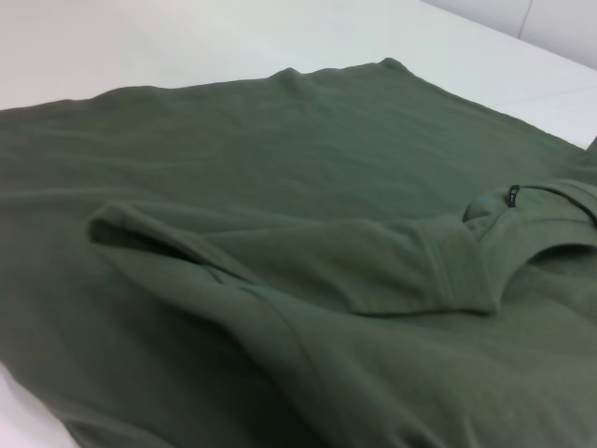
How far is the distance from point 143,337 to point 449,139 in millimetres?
355

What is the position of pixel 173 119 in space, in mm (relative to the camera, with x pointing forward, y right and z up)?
(461, -96, 88)

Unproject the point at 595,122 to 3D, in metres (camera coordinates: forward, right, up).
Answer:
(0.629, 0.332, 0.116)

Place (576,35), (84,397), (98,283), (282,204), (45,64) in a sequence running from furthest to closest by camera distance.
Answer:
1. (576,35)
2. (45,64)
3. (282,204)
4. (98,283)
5. (84,397)

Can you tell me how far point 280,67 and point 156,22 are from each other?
0.568 feet

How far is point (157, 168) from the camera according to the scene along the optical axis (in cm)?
39.2

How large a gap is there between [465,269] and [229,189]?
160 millimetres

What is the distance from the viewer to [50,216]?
328 mm

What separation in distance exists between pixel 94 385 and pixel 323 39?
1.952 ft

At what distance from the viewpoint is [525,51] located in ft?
2.796

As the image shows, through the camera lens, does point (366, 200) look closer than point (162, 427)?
No

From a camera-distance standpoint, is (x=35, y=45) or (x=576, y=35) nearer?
(x=35, y=45)

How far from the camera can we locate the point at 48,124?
419 mm

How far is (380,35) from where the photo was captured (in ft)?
2.599

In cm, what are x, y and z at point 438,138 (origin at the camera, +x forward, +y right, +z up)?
(51.4, 13.2, 8.1)

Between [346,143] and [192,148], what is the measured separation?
128 millimetres

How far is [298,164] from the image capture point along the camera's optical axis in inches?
16.95

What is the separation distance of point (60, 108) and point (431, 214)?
0.293 m

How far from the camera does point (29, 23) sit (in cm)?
60.3

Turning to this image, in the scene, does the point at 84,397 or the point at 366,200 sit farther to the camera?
the point at 366,200

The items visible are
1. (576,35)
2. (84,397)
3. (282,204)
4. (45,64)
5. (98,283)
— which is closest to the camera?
(84,397)

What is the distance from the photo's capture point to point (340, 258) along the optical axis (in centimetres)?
32.3

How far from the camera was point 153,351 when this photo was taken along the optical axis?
0.253 meters
